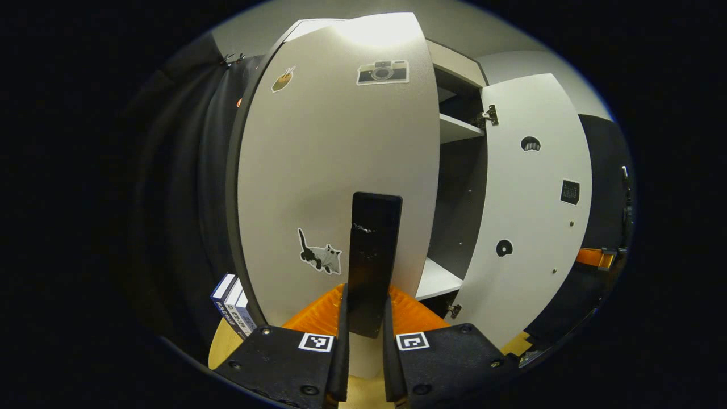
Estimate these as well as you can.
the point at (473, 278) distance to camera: 34.7 cm
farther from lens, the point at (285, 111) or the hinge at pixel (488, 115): the hinge at pixel (488, 115)
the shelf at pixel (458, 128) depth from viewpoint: 32.5 cm
